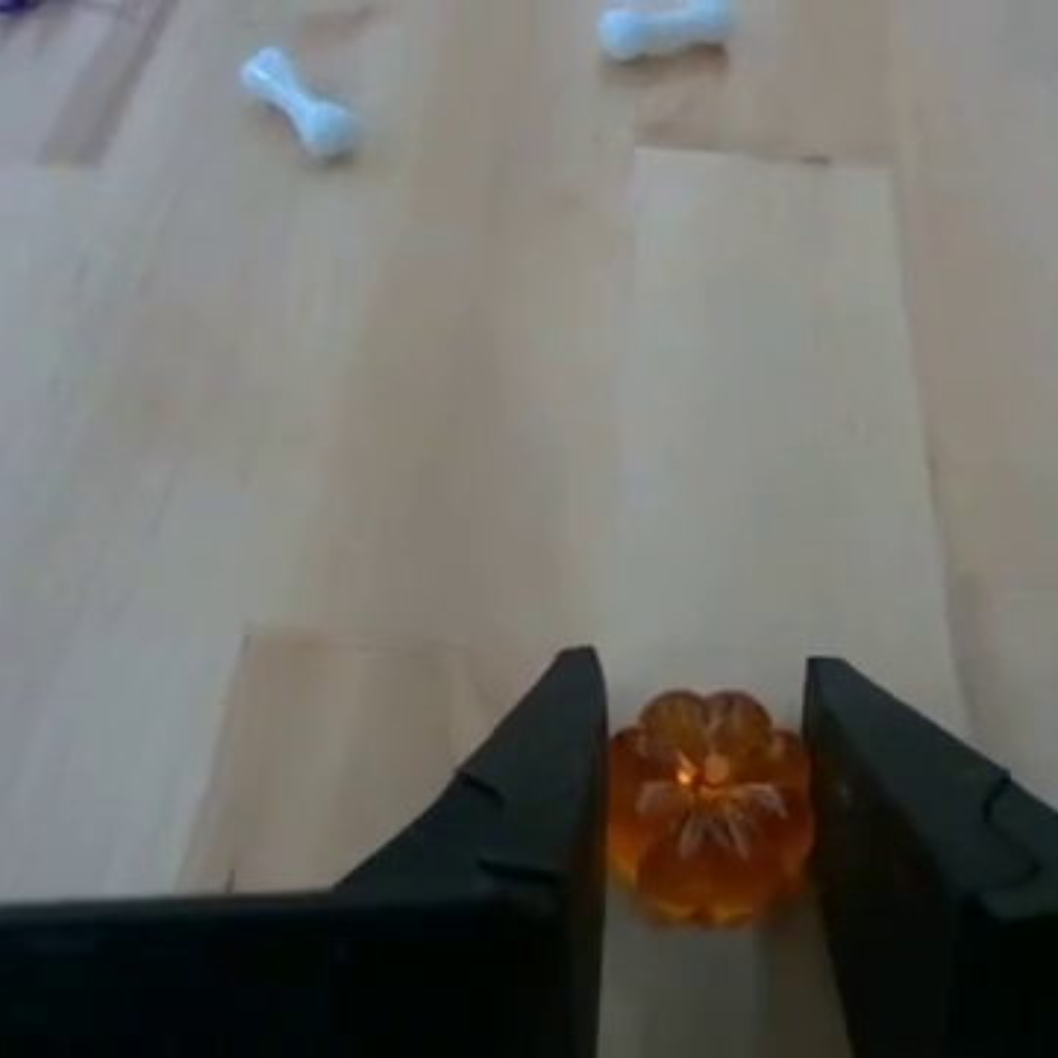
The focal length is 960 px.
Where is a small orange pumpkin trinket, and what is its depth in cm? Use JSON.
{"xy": [706, 818], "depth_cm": 9.4}
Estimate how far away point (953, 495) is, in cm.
12.7
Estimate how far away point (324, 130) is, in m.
0.155
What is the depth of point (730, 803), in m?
0.094
